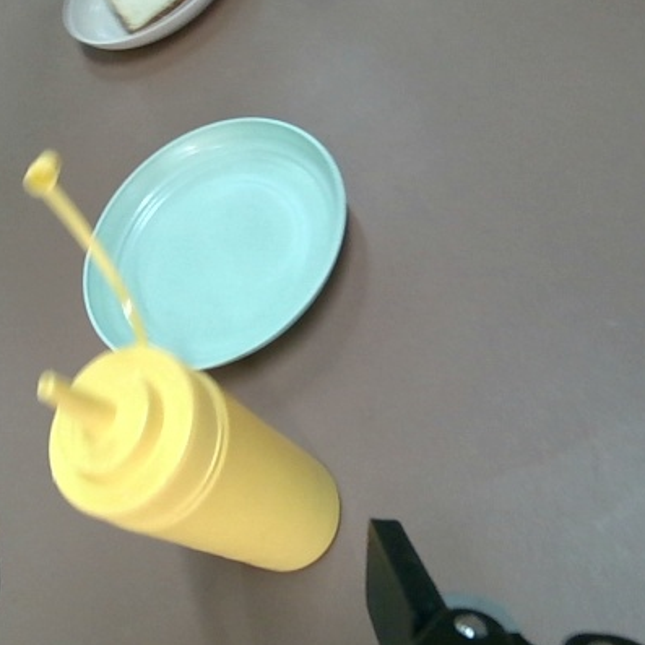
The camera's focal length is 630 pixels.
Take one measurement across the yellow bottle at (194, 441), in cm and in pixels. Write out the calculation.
Real size ≈ 6.1 cm
Endpoints: (156, 537), (217, 385)
Apparent size = √((217 - 156)² + (537 - 385)²) = 164 px
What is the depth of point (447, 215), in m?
0.386
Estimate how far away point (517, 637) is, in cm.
10.4
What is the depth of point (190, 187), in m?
0.484
